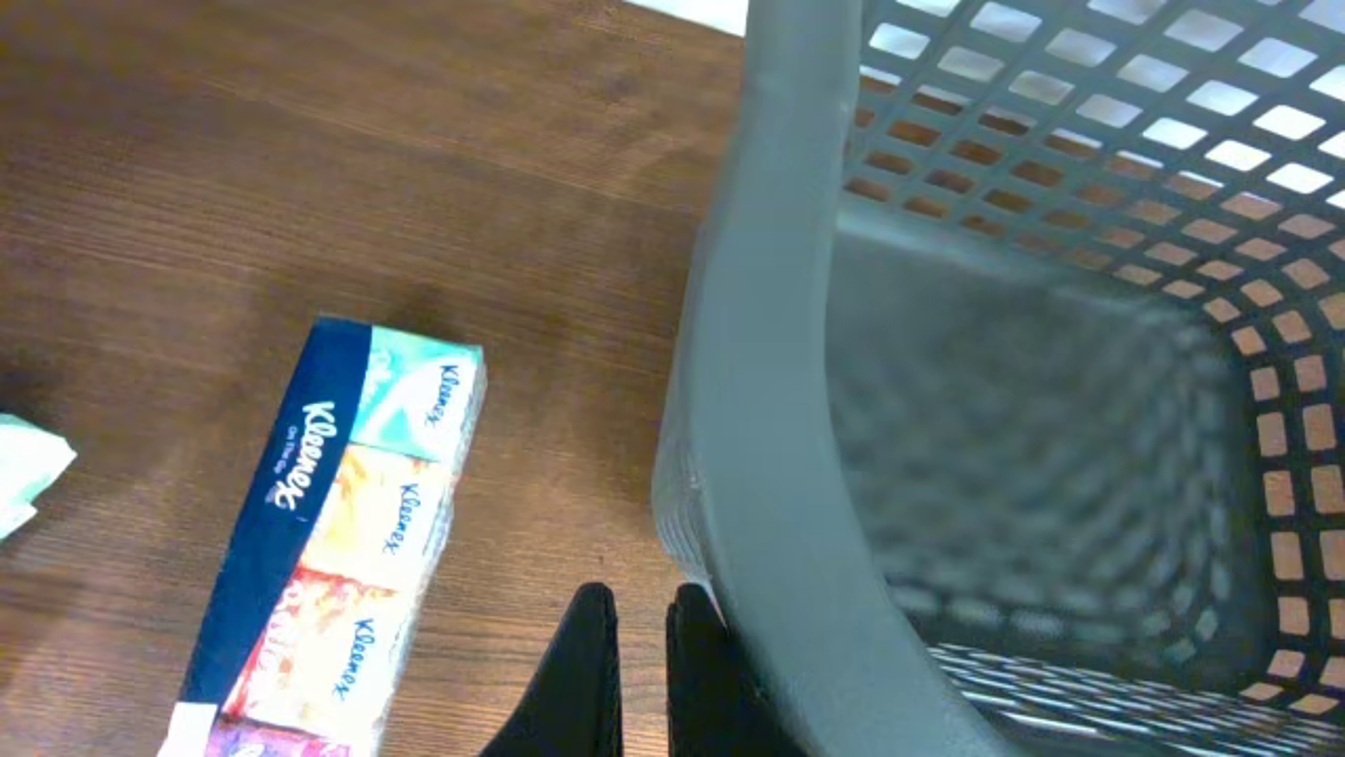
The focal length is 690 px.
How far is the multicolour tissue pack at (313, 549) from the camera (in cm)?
26.5
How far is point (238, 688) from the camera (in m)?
0.247
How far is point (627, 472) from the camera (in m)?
0.363
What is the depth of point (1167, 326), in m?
0.405
